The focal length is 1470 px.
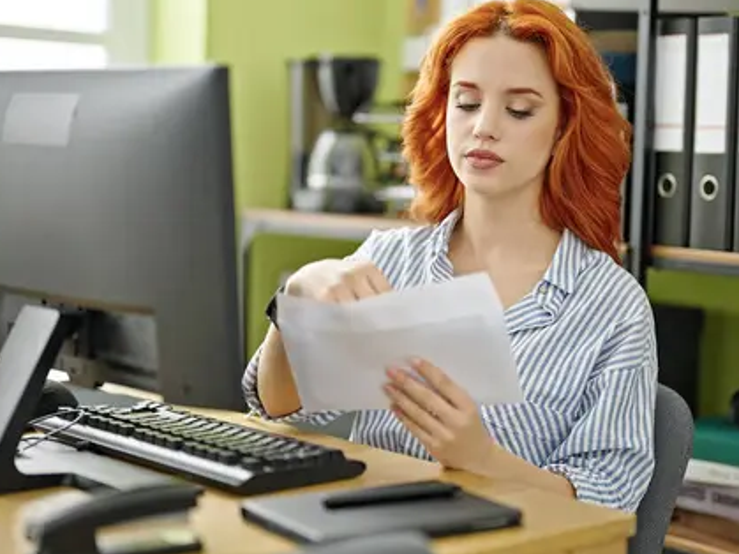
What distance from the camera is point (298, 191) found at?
303 centimetres

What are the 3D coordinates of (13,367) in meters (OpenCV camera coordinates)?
(-0.34, 0.09, 1.41)

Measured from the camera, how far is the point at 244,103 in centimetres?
307

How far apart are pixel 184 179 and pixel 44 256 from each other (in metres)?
0.22

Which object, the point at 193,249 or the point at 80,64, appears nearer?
the point at 193,249

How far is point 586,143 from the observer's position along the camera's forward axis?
5.94 ft

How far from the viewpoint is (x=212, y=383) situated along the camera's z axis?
1334 millimetres

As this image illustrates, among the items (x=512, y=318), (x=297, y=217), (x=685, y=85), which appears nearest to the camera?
(x=512, y=318)

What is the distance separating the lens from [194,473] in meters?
1.36

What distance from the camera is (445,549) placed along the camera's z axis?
3.80ft

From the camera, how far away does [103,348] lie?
1.46 meters

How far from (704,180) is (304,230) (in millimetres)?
874

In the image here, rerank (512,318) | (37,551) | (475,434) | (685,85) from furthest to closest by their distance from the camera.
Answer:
(685,85)
(512,318)
(475,434)
(37,551)

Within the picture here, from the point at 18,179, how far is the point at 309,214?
58.9 inches

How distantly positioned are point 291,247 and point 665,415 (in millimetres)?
1637

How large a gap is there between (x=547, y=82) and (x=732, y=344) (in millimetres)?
957

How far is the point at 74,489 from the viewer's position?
1.37 m

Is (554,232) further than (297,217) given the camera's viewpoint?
No

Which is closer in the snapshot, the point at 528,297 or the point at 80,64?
the point at 528,297

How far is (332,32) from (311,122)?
27 centimetres

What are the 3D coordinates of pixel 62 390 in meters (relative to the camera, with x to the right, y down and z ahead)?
(-0.35, 0.13, 1.66)

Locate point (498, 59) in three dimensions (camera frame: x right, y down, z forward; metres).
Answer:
(0.15, -0.26, 1.75)

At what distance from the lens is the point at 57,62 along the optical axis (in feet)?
9.99
